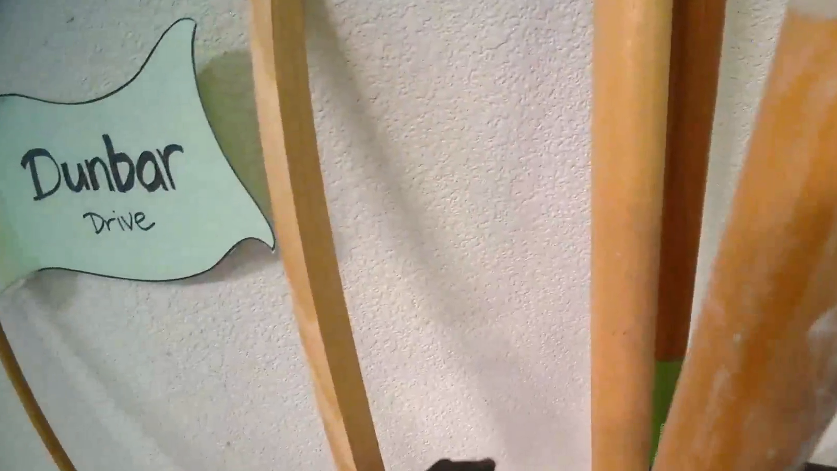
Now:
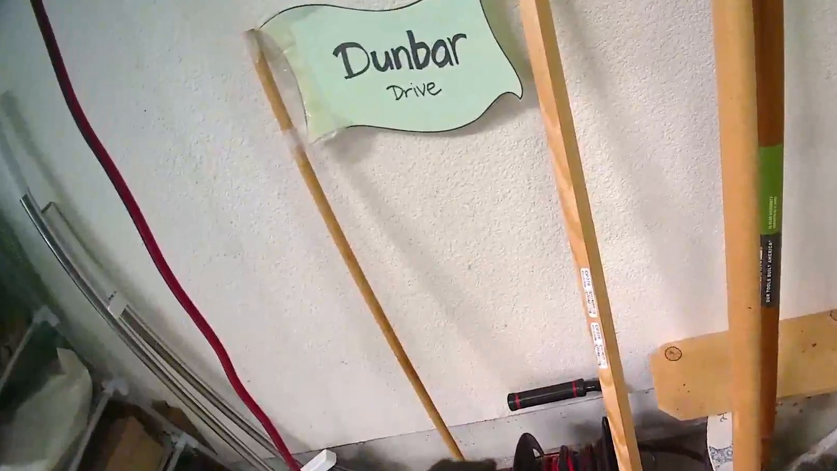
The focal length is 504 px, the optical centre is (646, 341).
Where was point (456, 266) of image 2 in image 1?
[209, 443]
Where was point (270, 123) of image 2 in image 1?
out of view
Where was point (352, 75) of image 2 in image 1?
[41, 195]
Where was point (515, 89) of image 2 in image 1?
[262, 235]
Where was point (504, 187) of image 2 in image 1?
[266, 354]
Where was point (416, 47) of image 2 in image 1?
[116, 160]
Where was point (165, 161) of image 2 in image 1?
out of view
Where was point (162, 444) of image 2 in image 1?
out of view
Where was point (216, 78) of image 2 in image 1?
out of view
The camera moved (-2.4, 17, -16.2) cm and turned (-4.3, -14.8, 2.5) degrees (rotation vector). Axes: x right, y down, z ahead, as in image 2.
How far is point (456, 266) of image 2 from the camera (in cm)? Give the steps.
Match in image 1: (209, 443)
Lens distortion: too large to triangulate
Depth ≈ 65.0 cm
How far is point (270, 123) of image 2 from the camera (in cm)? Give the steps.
Match in image 1: out of view, so can't triangulate
Depth ≈ 48.4 cm
